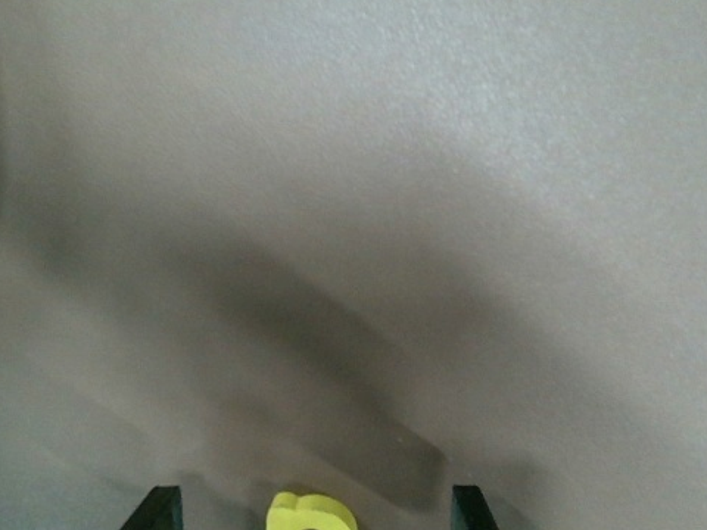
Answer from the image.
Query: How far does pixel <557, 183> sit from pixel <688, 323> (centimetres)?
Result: ~5.0 cm
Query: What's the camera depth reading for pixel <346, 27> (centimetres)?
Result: ~13.6 cm
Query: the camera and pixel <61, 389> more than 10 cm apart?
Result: yes
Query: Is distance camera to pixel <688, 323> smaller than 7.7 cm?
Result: no
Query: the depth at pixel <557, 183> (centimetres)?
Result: ~13.9 cm
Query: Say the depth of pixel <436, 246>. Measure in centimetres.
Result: ~14.4 cm
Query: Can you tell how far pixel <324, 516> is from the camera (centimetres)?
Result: ~15.4 cm
